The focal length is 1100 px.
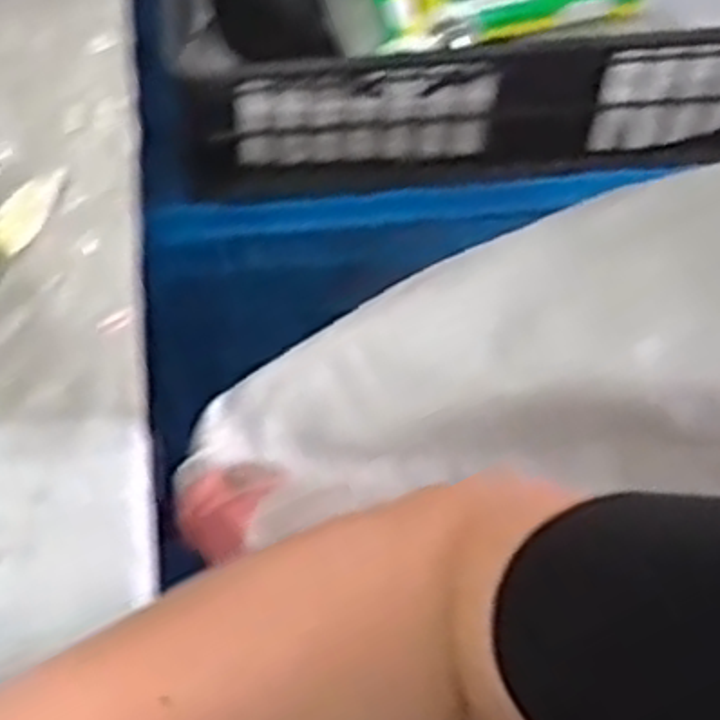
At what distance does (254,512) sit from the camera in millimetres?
611

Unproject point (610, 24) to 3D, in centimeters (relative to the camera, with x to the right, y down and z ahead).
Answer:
(22.7, -30.8, 102.8)

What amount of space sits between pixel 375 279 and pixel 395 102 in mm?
169

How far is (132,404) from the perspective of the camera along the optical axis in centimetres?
55.5

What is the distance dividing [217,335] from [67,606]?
48.3 centimetres

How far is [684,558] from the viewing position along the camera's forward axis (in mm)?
322

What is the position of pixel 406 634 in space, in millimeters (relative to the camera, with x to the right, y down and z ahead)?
(13, 83, 348)

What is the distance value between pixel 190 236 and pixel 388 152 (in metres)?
0.17

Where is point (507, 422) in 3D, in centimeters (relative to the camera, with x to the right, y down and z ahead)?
(9.1, 3.8, 72.7)

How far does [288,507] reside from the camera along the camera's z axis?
611mm

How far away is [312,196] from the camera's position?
0.91 m

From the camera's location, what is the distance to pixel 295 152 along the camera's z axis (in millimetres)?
871

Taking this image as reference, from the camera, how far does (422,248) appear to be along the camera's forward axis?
955 mm

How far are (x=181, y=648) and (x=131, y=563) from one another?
0.618ft

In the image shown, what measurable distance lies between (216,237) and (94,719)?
0.64 meters

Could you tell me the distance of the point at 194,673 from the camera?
32.4cm

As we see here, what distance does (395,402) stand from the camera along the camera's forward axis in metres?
0.71
